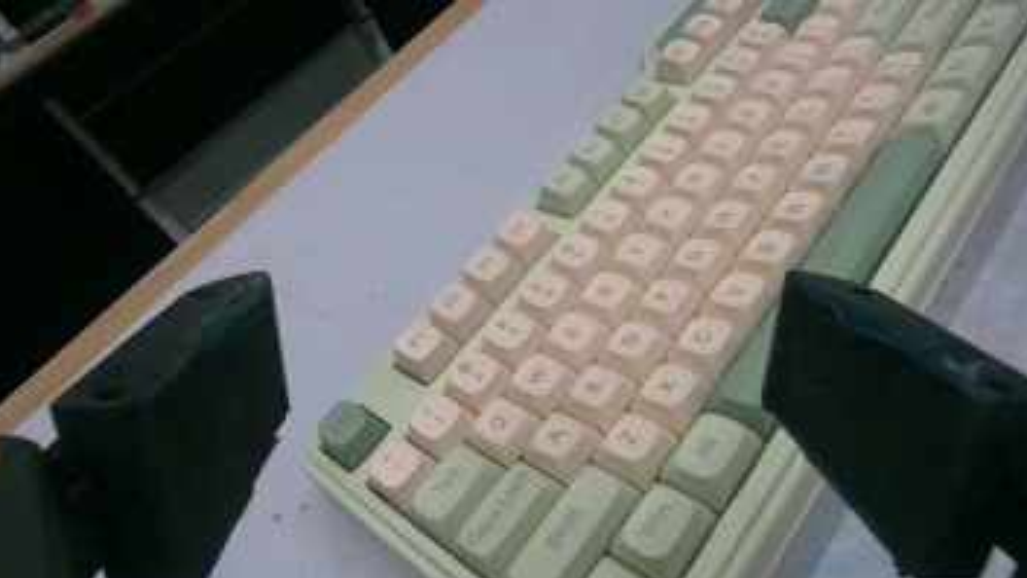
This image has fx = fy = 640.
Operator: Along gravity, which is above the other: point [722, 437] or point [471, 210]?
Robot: Point [722, 437]
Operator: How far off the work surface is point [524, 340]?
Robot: 1.3 in
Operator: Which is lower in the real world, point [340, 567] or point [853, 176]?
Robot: Point [340, 567]
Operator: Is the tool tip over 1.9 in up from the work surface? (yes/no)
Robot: Yes
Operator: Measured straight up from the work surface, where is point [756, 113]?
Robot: 1.2 in
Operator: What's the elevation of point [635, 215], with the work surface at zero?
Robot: 1.2 in
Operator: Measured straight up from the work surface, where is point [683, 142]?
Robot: 1.3 in
